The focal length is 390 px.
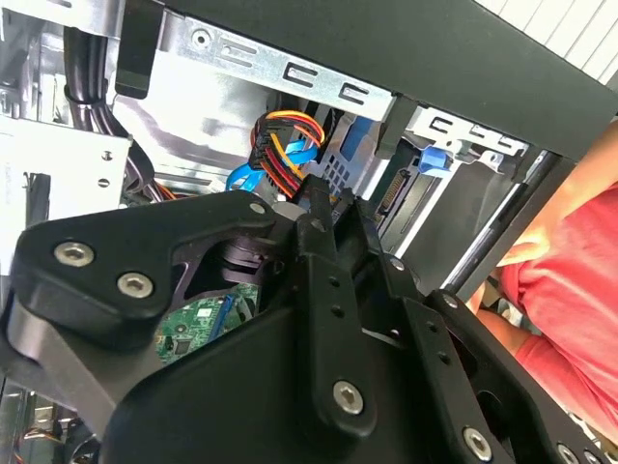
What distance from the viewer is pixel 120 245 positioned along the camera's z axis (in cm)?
7.4

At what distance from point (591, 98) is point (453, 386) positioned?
17.7 cm

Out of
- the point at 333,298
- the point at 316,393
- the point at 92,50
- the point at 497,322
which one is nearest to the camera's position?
the point at 316,393

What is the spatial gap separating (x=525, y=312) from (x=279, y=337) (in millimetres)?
795

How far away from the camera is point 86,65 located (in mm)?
124

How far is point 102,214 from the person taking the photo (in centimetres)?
7.9

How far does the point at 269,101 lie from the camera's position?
0.30 metres

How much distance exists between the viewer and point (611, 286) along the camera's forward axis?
0.61m

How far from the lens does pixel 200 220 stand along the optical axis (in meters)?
0.09

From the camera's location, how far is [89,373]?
0.06 metres

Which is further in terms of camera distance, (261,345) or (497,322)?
(497,322)

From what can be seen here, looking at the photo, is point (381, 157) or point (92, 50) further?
point (381, 157)

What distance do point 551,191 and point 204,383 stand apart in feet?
0.73

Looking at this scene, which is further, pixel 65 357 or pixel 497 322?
pixel 497 322

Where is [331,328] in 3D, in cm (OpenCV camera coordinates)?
(0.5, 1.9, 7.5)

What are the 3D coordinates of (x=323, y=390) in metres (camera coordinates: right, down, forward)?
(0.003, 0.026, 0.062)

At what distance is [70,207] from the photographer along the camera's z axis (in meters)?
0.13

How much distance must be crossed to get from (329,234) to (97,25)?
0.09 m

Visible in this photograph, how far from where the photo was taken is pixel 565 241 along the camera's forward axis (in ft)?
2.14

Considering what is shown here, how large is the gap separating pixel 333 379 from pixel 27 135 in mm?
112

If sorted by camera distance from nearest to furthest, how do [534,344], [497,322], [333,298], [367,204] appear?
[333,298] < [367,204] < [534,344] < [497,322]

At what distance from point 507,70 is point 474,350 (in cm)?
11.4

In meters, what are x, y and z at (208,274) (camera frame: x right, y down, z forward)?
(-0.027, 0.012, 0.105)
